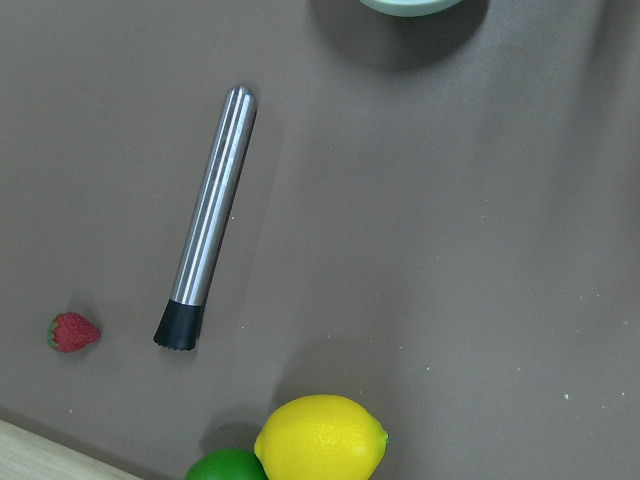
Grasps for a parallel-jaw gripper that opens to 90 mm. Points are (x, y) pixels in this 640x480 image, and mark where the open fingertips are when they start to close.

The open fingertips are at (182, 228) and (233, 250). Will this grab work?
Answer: Yes

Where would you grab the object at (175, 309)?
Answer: [[187, 210], [240, 225]]

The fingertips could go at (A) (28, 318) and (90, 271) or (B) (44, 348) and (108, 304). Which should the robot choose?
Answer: B

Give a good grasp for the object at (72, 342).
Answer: [[71, 298], [85, 361]]

